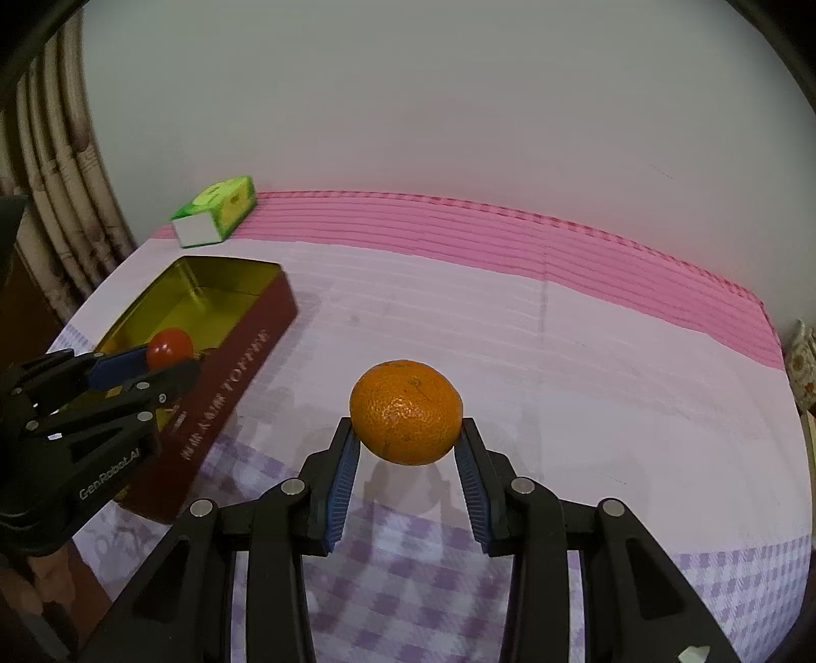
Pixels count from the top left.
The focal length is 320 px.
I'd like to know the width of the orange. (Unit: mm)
41 mm.
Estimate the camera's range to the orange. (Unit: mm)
102 mm.
